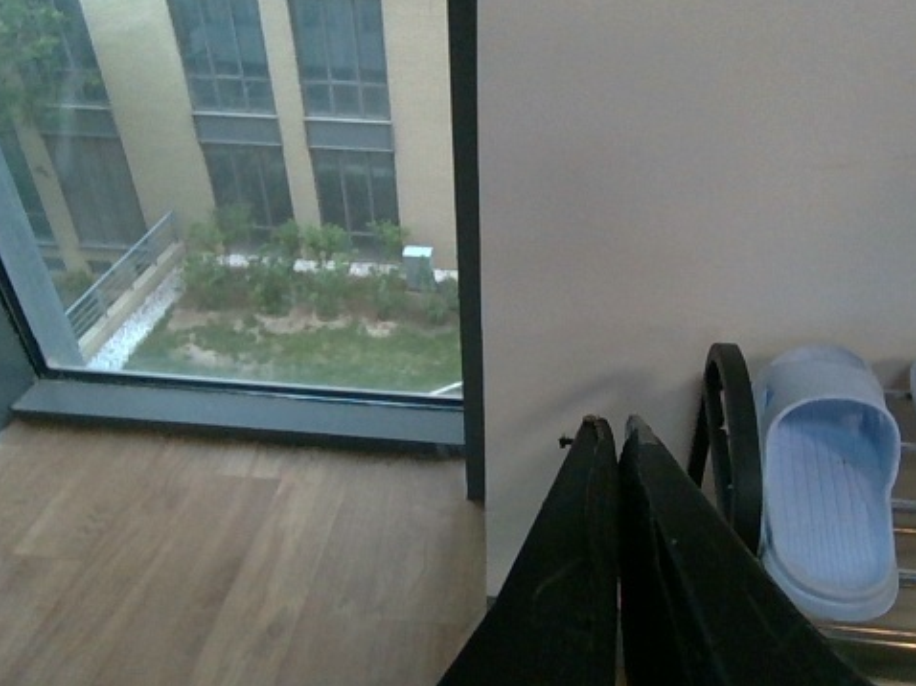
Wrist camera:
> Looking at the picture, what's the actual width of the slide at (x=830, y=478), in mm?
It measures about 87 mm.
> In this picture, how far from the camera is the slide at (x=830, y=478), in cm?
Maybe 51.8 cm.
